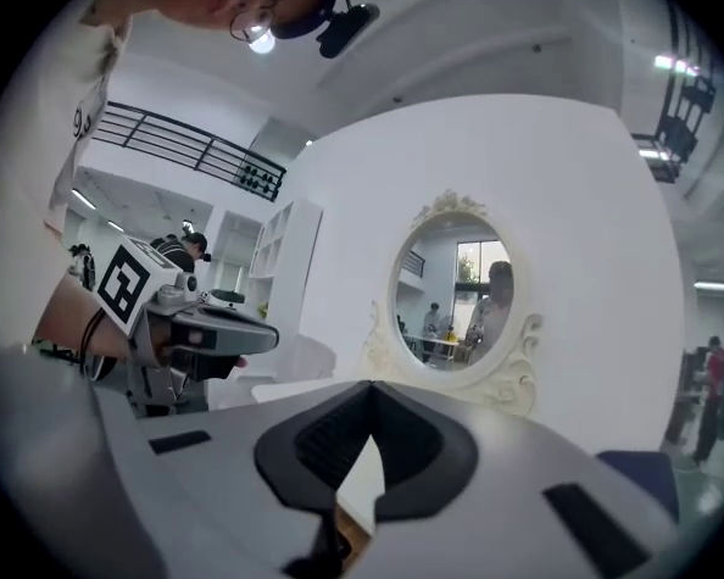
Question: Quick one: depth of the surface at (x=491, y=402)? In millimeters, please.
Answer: 360 mm

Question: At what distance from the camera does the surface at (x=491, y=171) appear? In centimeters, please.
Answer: 48.5 cm

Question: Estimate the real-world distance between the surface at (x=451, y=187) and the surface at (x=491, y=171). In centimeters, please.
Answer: 15.5 cm

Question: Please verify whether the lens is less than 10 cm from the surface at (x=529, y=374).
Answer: no

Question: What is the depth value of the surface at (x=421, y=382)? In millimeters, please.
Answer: 528 mm

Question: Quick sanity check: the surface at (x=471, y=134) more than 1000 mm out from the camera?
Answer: no

